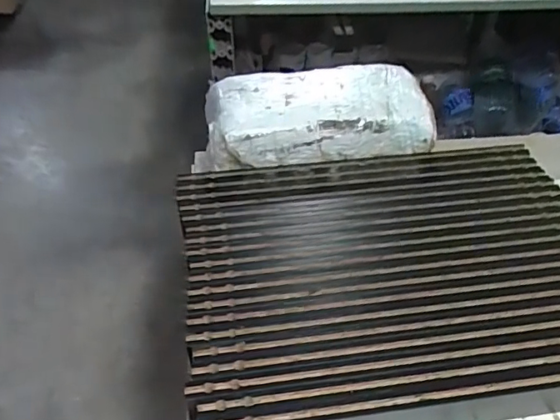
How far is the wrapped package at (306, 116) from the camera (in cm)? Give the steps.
Opposite edges: (207, 126), (432, 106)
Physical size ≈ 25.2 cm
Apparent size = √((432 - 207)² + (126 - 106)²) = 226 px
Focal length ≈ 510 px
Depth = focal length × physical size / apparent size = 510 × 25.2 / 226 = 56.9 cm
